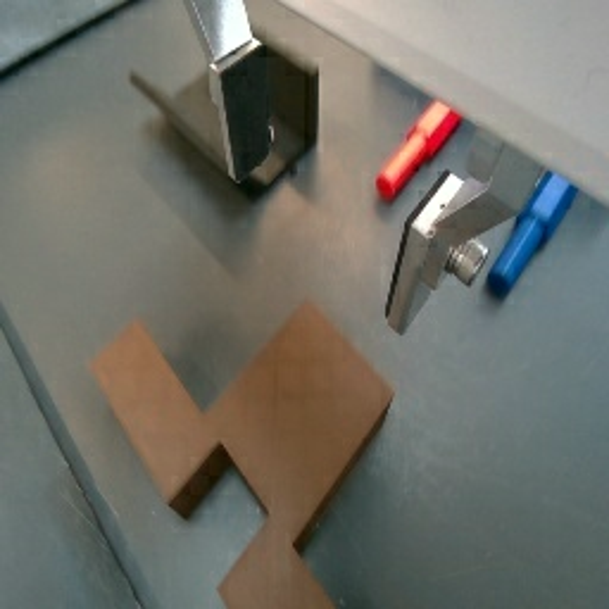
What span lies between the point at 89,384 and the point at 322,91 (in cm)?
25.2

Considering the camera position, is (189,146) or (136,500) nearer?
(136,500)

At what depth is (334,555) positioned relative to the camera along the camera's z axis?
177 mm

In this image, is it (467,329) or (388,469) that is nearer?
(388,469)

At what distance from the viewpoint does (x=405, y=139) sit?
0.974 feet

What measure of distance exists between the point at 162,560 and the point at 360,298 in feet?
0.50

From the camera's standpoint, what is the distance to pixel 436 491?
187mm

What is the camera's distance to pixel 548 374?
0.21m

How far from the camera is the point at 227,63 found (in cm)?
14.3

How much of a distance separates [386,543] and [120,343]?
0.15 meters

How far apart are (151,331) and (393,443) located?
15.3 centimetres

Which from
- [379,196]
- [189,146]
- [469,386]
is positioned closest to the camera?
[469,386]

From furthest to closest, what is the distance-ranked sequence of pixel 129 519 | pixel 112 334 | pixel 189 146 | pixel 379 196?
1. pixel 189 146
2. pixel 379 196
3. pixel 112 334
4. pixel 129 519

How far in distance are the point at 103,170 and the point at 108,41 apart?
146 millimetres

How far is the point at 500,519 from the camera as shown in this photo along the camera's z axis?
180 mm

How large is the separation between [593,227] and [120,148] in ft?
1.18

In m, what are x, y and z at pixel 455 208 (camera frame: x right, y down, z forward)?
(0.044, -0.020, 0.103)

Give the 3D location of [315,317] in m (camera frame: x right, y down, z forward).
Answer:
(0.009, 0.005, 0.196)

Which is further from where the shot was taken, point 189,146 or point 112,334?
point 189,146

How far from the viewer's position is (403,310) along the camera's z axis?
131 millimetres

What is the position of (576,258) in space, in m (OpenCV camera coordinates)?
(0.185, -0.023, 0.243)

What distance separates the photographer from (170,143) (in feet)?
1.00

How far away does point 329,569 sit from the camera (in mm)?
174
